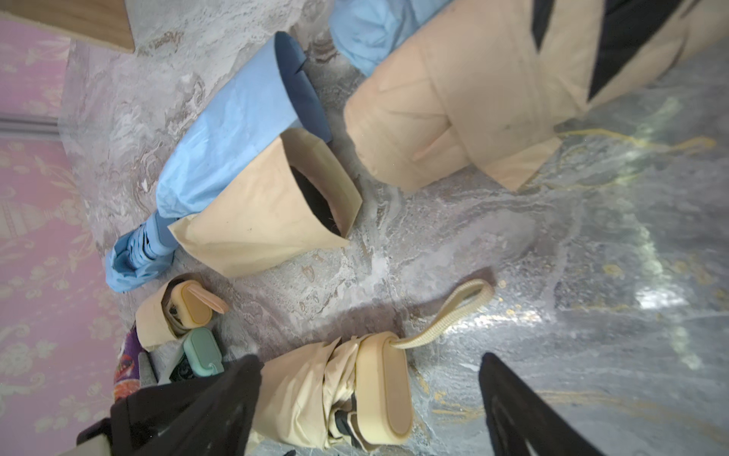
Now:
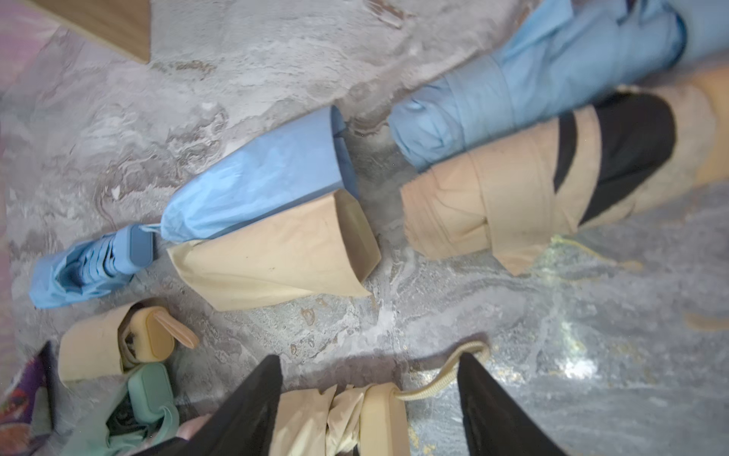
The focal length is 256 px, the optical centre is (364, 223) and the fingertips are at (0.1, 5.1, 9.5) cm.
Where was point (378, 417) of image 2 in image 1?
[371, 366]
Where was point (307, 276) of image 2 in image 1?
[280, 232]
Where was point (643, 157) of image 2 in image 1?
out of view
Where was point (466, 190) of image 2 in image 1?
[410, 83]
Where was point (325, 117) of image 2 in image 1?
[270, 48]
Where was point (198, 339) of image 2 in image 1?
[227, 305]
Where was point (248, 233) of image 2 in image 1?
[223, 197]
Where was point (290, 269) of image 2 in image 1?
[264, 227]
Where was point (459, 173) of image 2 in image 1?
[400, 61]
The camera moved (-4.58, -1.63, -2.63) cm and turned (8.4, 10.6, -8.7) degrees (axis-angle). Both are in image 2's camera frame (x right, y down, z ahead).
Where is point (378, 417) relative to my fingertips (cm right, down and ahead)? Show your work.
Match in image 1: (371, 366)
Lens distortion: small
Corrected for the turn = (371, 366) rotated by (-8.4, -10.6, 8.7) degrees = (294, 419)
Parallax in x = 294 − 378 = -84 px
Pixels from centre = 294 − 364 = -70 px
Depth = (focal length × move right − pixels from centre × move ahead) / parallax = (256 × (-4.58) − (-70) × (-2.63)) / (-84) = (-1172.48 − 184.1) / (-84) = -1356.58 / (-84) = 16.1 cm
Right of the camera ≈ 0.9 cm
Down from the camera ≈ 11.4 cm
Offset = (right, down, depth) − fingertips = (0.9, 11.4, 16.1) − (0.1, 5.1, 9.5) = (0.8, 6.3, 6.6) cm
Between the fingers? no
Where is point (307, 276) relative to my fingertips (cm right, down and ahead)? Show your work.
Match in image 1: (280, 232)
Lens distortion: small
Corrected for the turn = (280, 232) rotated by (-8.4, -10.6, 8.7) degrees = (219, 254)
Parallax in x = 219 − 307 = -88 px
Pixels from centre = 219 − 364 = -145 px
Depth = (focal length × move right − pixels from centre × move ahead) / parallax = (256 × (-4.58) − (-145) × (-2.63)) / (-88) = (-1172.48 − 381.35) / (-88) = -1553.83 / (-88) = 17.7 cm
Right of the camera ≈ -3.9 cm
Down from the camera ≈ 3.4 cm
Offset = (right, down, depth) − fingertips = (-3.9, 3.4, 17.7) − (0.1, 5.1, 9.5) = (-4.0, -1.7, 8.2) cm
Between the fingers? no
